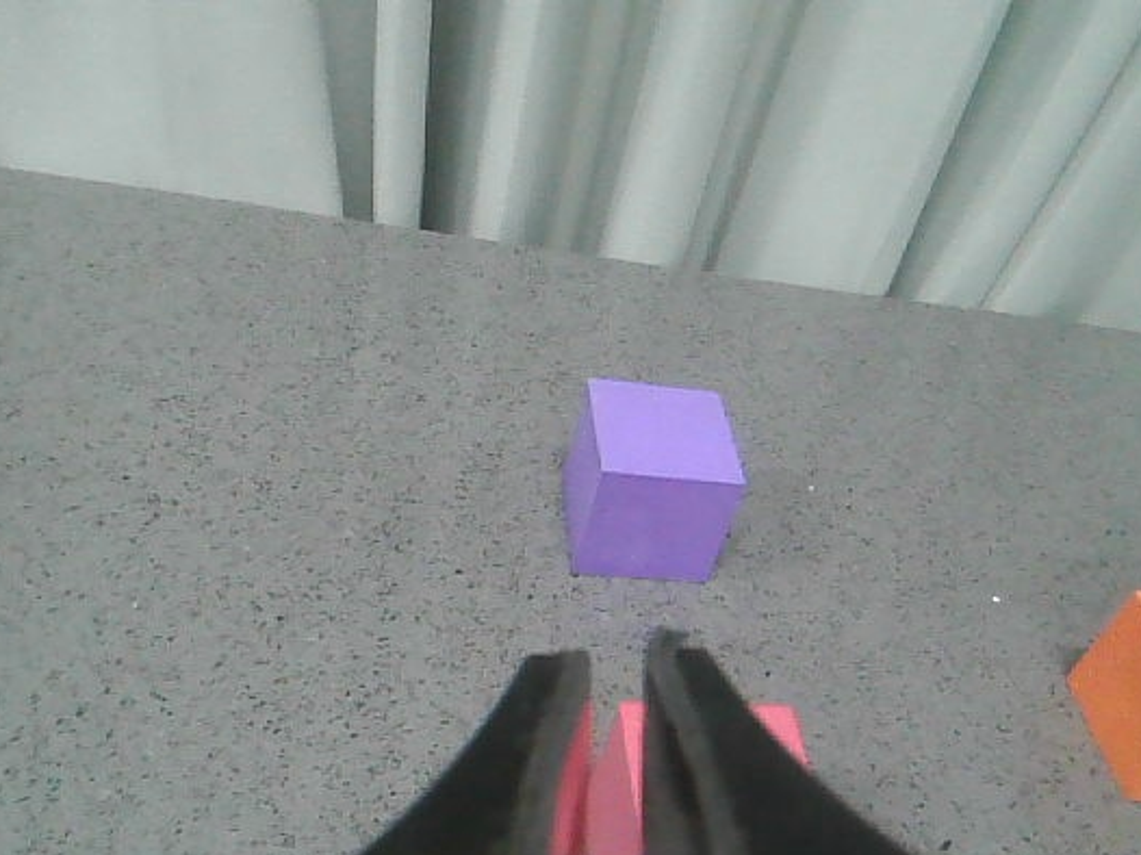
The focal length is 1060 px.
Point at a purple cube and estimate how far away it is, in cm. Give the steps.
Pixel: (654, 476)
Edge pixels: (647, 576), (662, 388)
Apparent span = √((662 − 647)² + (576 − 388)²) = 189 px
Real span ≈ 8.1 cm
Distance from the camera = focal length × real span / apparent span = 1060 × 8.1 / 189 = 45.4 cm
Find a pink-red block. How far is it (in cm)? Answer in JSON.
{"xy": [617, 786], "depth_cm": 33.1}
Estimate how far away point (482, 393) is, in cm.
53.1
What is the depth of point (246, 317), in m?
0.535
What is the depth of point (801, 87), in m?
0.630
